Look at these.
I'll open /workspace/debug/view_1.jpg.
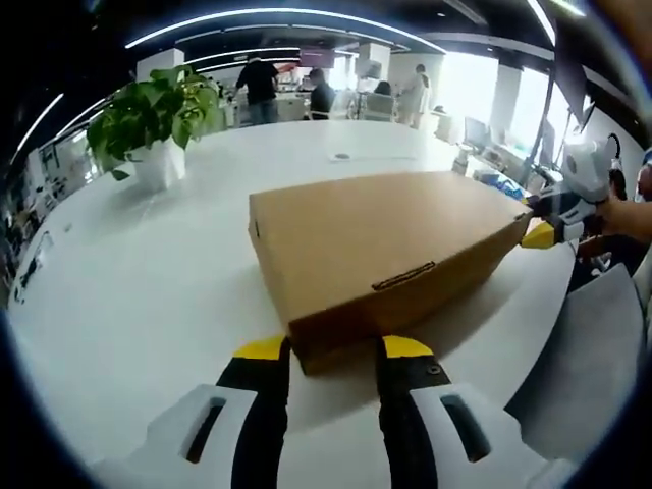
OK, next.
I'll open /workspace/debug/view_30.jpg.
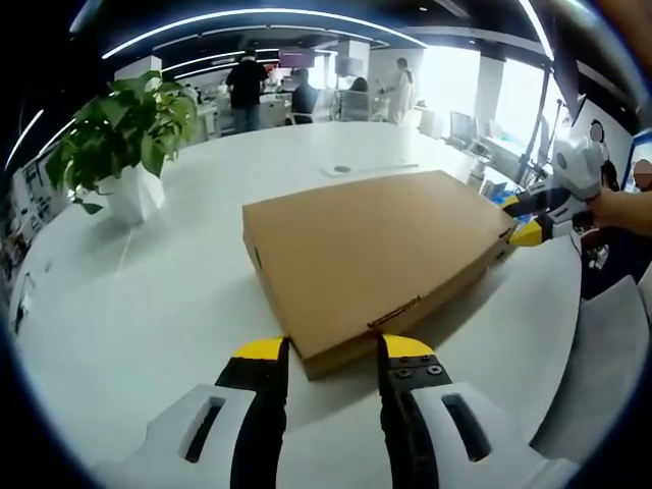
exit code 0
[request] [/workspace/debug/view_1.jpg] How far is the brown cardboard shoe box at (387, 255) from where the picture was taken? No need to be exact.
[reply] 11 centimeters
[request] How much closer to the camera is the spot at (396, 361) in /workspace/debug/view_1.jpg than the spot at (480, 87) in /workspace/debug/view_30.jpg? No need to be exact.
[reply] 277 centimeters
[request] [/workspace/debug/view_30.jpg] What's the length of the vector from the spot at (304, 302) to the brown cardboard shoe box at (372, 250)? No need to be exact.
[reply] 6 centimeters
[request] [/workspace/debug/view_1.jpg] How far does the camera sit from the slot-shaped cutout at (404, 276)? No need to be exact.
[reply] 10 centimeters
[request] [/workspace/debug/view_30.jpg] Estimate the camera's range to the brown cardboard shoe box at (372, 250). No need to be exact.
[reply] 15 centimeters
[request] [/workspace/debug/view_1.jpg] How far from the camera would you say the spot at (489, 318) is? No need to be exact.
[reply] 20 centimeters
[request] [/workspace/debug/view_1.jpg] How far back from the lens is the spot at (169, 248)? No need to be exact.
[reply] 26 centimeters
